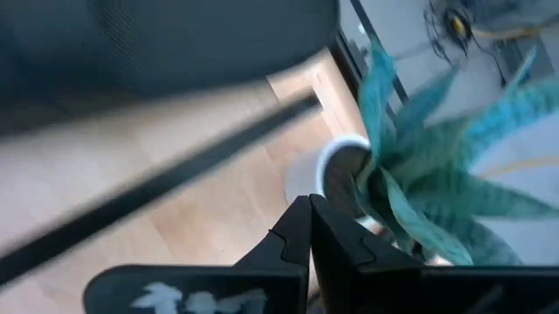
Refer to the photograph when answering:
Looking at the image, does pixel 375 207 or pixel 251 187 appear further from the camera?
pixel 251 187

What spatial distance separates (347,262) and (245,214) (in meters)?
0.257

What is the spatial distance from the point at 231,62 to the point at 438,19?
2168 millimetres

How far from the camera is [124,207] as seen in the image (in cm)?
26.4

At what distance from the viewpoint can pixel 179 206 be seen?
28.4 centimetres

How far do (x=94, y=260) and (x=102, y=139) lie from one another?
0.360 feet

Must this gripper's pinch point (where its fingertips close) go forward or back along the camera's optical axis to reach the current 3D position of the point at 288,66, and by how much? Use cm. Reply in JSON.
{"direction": "forward", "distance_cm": 5.7}

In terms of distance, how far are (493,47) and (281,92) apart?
2.414 meters

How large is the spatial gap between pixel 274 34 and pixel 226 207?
0.197 meters

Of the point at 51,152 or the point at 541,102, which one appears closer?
the point at 541,102

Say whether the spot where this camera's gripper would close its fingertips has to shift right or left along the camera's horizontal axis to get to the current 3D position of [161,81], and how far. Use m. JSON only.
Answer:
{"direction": "left", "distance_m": 0.067}

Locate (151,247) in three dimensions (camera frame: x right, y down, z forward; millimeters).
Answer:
(-124, 85, 268)

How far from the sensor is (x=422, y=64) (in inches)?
67.22

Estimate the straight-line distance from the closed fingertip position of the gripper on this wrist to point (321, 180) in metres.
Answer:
0.169

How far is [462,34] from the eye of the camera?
191.5 centimetres

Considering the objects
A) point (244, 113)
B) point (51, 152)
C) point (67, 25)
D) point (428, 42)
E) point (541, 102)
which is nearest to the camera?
point (67, 25)

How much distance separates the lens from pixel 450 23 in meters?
1.881

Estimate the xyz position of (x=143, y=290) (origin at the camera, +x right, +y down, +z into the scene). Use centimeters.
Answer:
(-1.7, 1.6, 3.5)

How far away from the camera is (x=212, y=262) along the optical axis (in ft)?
0.946

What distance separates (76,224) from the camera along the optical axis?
247mm

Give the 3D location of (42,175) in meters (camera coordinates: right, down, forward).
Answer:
(-0.207, 0.015, 0.242)

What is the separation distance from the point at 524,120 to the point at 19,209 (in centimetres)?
39.2

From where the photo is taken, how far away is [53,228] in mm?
240

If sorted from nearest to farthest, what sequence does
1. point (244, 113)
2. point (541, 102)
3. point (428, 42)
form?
point (541, 102)
point (244, 113)
point (428, 42)

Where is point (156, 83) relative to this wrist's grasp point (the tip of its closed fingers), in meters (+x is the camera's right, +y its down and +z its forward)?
(-0.069, -0.054, 0.023)

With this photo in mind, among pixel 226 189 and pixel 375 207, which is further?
pixel 226 189

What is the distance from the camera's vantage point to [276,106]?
344mm
